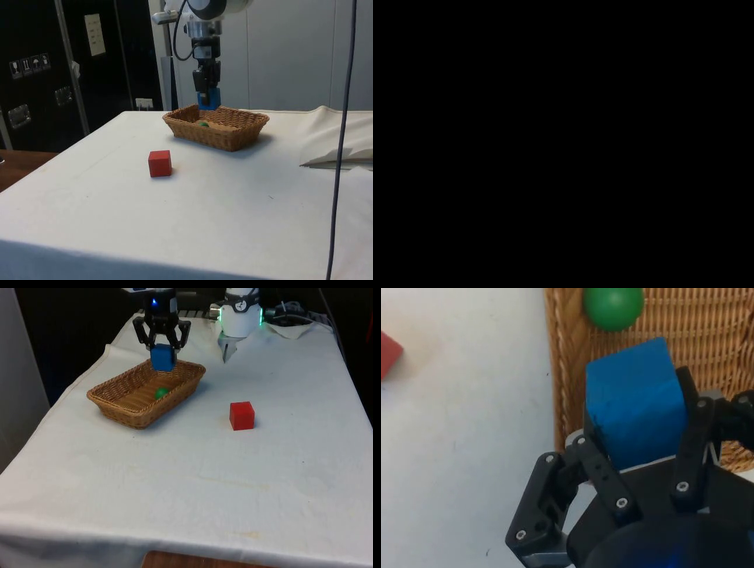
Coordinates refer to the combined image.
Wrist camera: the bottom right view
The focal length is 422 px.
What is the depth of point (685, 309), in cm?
32.8
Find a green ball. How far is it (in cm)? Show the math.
Position in the image: (612, 305)
Edge pixels: (584, 309), (642, 309)
Apparent size = 642 - 584 = 58 px
Physical size ≈ 4.0 cm
Distance = focal length × physical size / apparent size = 422 × 4.0 / 58 = 29.1 cm
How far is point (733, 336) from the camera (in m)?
0.348
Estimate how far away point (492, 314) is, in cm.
34.4
